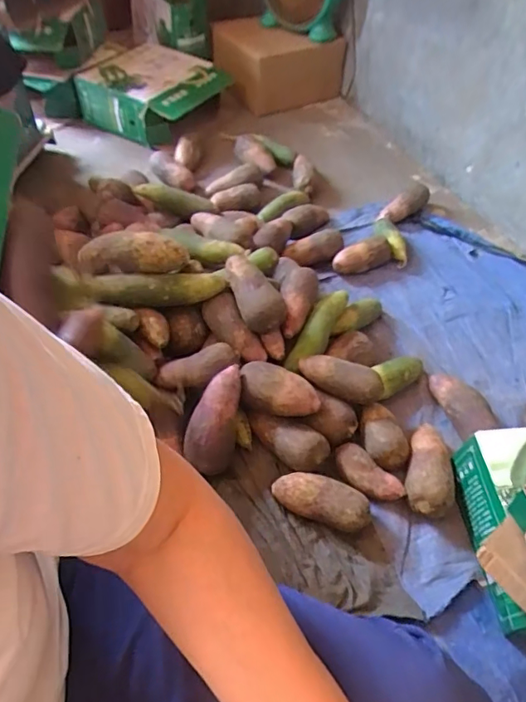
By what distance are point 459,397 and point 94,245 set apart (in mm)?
712

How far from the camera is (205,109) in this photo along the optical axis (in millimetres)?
1496

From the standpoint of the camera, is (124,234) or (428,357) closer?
(124,234)

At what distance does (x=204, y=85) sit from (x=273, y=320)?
99.6 centimetres

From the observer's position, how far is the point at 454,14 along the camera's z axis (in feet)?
3.97

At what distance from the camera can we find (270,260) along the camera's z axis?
970 millimetres

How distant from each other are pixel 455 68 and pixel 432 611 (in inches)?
47.99

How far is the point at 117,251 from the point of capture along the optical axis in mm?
861

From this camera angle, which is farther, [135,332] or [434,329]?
[434,329]

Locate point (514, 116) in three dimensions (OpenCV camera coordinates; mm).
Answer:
(578, -538, 1139)

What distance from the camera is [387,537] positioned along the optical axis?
804mm

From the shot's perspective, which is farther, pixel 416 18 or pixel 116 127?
pixel 116 127

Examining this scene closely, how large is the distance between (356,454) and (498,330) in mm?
486

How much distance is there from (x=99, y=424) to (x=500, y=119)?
1269 mm

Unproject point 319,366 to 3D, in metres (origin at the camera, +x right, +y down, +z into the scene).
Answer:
(0.098, 0.027, 0.869)

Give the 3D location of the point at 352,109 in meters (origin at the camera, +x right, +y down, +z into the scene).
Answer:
(0.295, -0.798, 1.641)

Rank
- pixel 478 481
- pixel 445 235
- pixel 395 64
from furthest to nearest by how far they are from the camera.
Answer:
pixel 395 64, pixel 445 235, pixel 478 481

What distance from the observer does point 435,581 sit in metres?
0.77

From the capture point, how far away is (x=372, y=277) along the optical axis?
1.20 metres

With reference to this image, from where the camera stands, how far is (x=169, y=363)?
2.880 feet

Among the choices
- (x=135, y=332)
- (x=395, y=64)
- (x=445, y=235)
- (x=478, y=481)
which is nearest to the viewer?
(x=478, y=481)

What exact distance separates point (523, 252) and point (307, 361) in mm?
733

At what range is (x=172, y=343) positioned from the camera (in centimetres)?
93.2
